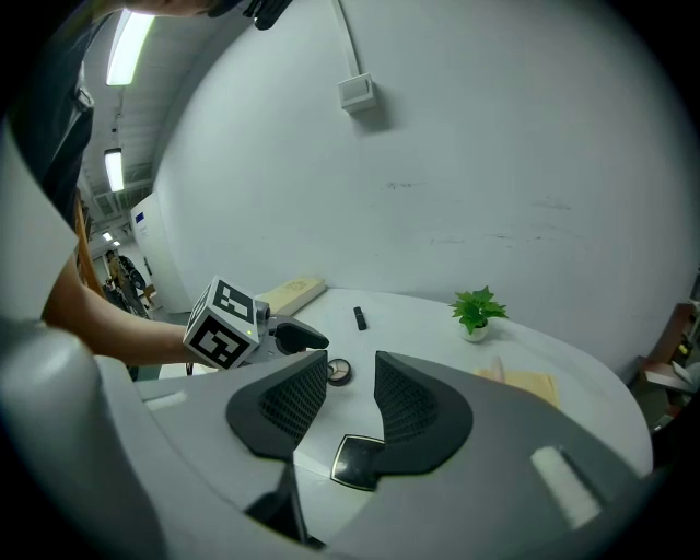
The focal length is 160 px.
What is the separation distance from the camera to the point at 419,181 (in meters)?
0.36

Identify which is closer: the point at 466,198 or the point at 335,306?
the point at 466,198

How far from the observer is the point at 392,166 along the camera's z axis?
1.218 feet

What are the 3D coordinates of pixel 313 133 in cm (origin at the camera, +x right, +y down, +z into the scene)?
(-11.3, -42.7, 40.2)

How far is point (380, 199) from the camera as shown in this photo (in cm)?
42.0

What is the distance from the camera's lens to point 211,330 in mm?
133

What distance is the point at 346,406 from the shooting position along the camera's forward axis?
0.22 metres

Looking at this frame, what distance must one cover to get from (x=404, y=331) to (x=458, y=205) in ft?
1.10

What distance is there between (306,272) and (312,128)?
49.9cm

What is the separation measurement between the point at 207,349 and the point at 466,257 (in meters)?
0.54

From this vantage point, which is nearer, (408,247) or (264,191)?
(408,247)

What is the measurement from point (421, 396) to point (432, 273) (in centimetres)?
43.1

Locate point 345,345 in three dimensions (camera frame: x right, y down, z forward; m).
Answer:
(-0.013, 0.153, 0.348)

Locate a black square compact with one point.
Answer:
(353, 461)

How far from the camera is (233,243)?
779mm

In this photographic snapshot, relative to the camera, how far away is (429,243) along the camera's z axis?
414mm

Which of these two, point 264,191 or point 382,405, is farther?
point 264,191

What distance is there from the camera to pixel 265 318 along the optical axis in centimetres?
21.4
